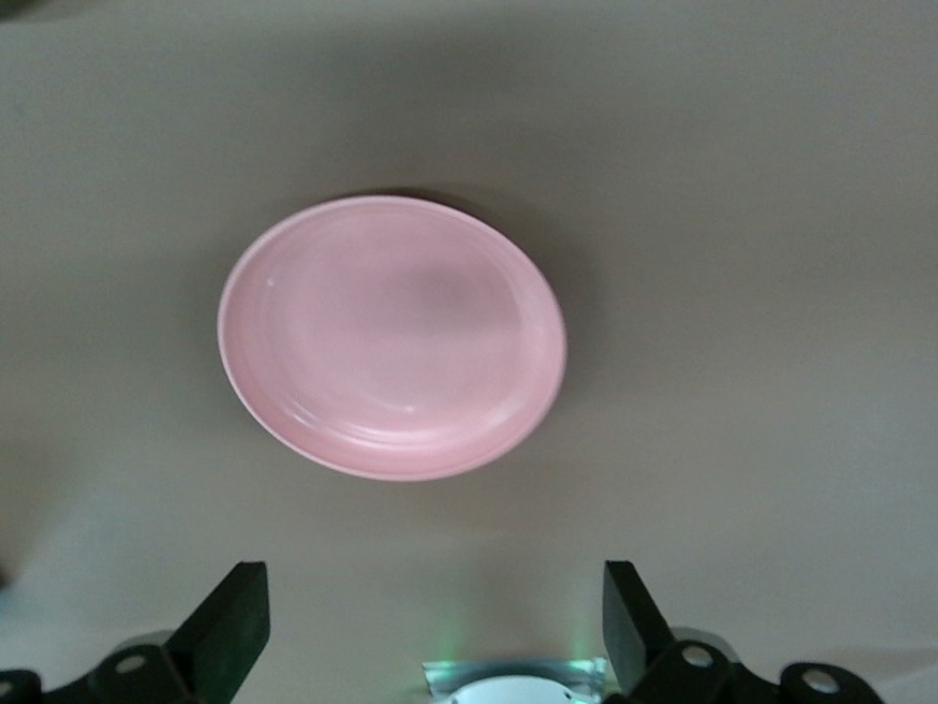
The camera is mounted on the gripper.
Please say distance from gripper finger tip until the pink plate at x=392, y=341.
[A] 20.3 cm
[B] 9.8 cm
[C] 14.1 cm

A

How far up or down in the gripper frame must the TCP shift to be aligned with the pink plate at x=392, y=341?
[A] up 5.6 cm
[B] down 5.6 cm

A

